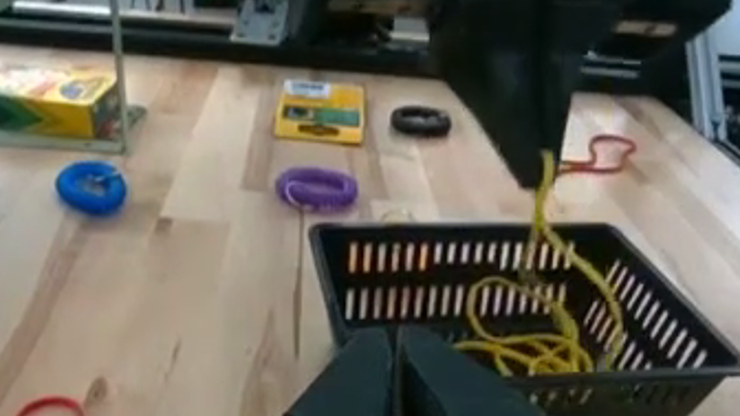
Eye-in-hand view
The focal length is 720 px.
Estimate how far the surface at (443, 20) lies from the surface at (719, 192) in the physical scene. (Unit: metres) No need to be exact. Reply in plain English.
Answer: Straight line: 0.36 m.
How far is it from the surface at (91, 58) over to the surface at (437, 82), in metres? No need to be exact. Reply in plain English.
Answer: Roughly 0.35 m.
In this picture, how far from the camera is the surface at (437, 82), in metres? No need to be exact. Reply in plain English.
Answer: 0.74 m from the camera.
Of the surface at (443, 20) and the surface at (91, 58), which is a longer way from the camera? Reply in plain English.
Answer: That's the surface at (91, 58).
